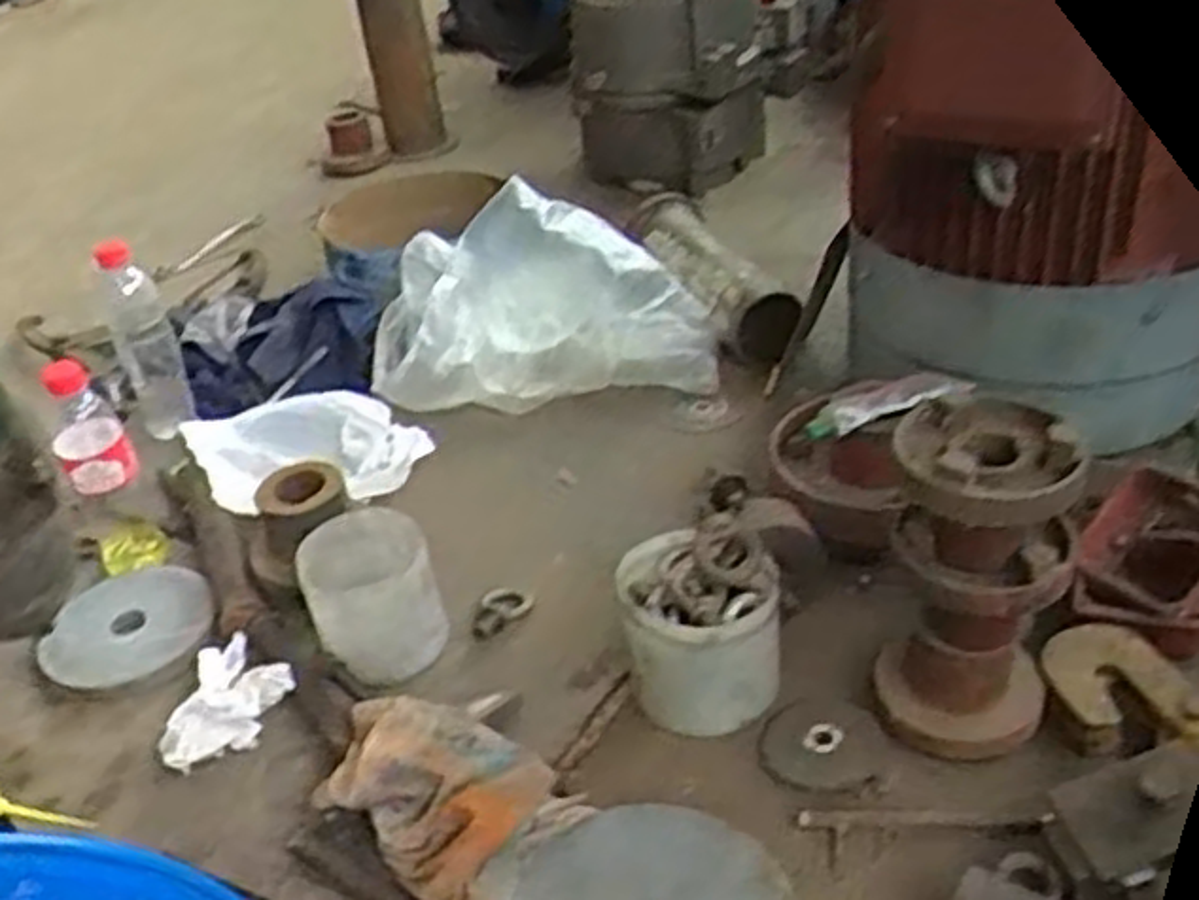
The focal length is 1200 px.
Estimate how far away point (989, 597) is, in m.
0.759
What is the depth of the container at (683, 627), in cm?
89.2
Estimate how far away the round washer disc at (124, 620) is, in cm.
103.7
